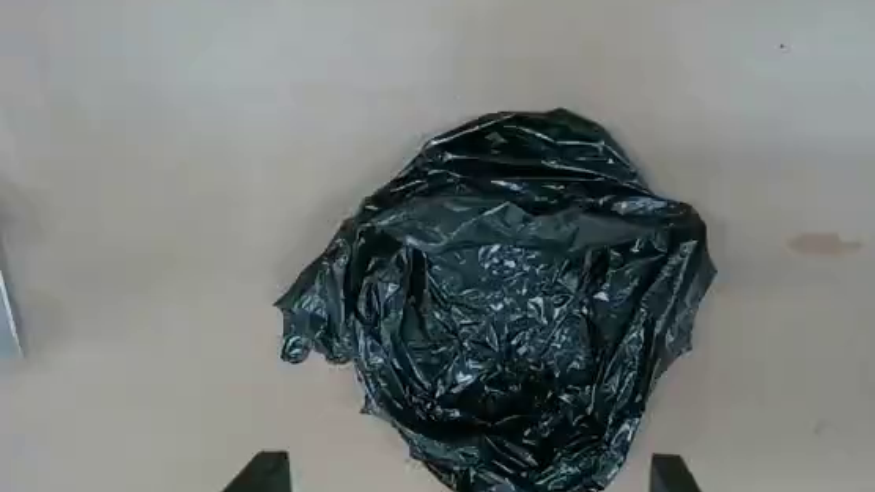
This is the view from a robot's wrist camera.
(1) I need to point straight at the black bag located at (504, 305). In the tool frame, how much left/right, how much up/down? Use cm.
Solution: 0.1 to the left and 4.4 down
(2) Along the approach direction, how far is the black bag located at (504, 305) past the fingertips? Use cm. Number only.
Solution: 44.2
